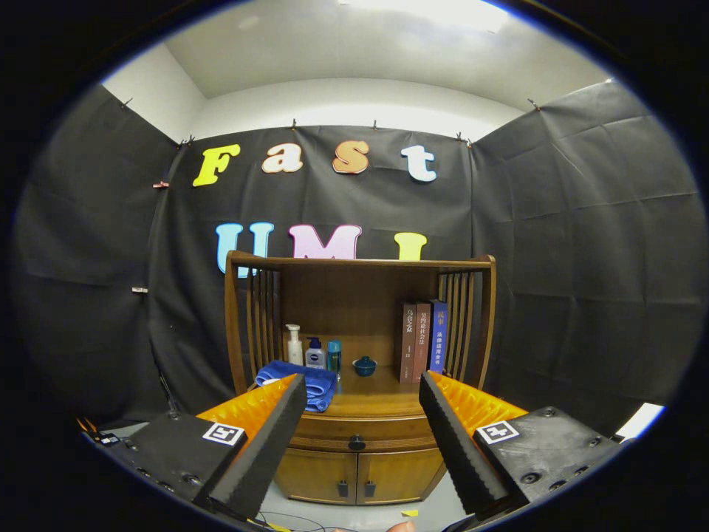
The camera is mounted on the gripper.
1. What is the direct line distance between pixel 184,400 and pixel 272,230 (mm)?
1271
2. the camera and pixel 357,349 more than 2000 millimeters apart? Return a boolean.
False
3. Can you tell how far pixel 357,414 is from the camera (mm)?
438
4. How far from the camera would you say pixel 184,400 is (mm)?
939
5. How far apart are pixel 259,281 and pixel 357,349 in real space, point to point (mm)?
415
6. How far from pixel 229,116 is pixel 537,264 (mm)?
2115
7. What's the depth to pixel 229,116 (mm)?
1229
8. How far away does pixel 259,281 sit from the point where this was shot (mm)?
600
